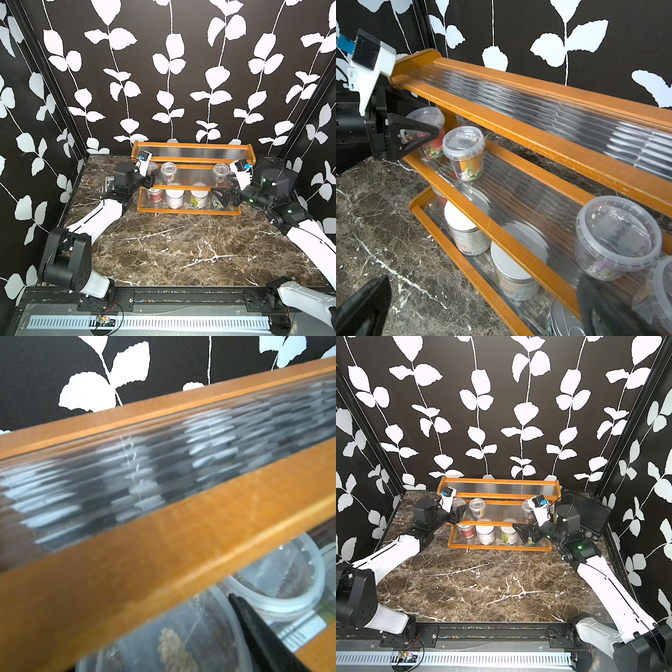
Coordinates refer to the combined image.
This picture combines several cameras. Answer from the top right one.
What lateral and vertical jog brings the TCP onto the line toward the pull-tab tin @ 564,326 (inches)?
4.3in right and 7.5in down should do it.
How far does the camera sit from the pull-tab tin @ 564,326 (inches)?
It's roughly 10.0in from the lens.
